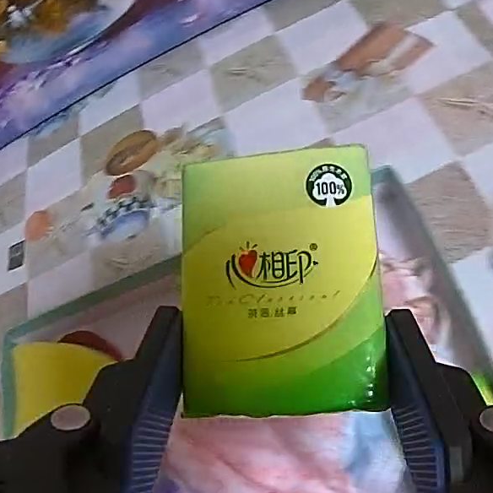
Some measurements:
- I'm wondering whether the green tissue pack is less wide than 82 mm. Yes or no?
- Yes
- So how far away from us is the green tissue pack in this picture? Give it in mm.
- Its depth is about 114 mm.
